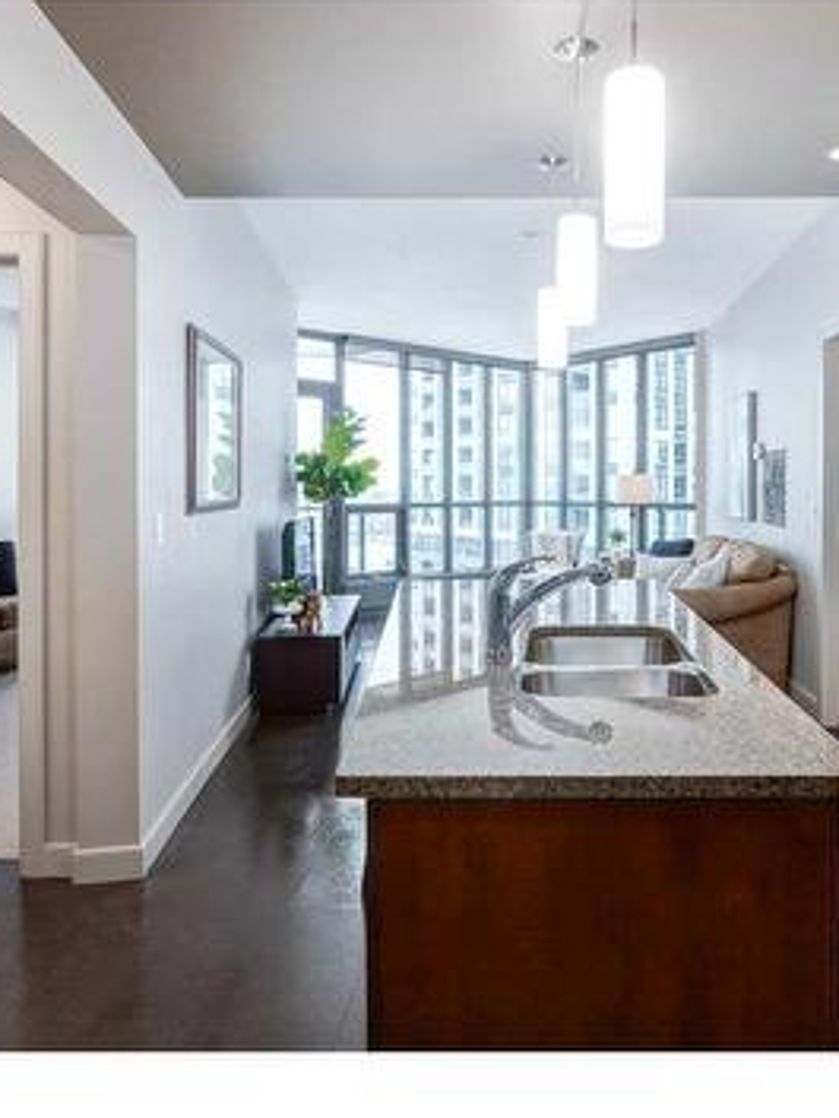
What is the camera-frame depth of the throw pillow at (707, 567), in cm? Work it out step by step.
Edge pixels: (680, 587), (730, 561)
Real size across the line of sight: about 31.6 cm
Size in pixels = sqrt((730 - 680)^2 + (587 - 561)^2) = 56 px
Focal length: about 1010 px
Depth = focal length * real size / size in pixels = 1010 * 31.6 / 56 = 569.9 cm
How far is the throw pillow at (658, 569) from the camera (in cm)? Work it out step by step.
Edge pixels: (636, 562), (687, 564)
Real size across the line of sight: about 38.2 cm
Size in pixels = sqrt((687 - 636)^2 + (564 - 562)^2) = 51 px
Depth = focal length * real size / size in pixels = 1010 * 38.2 / 51 = 756.5 cm
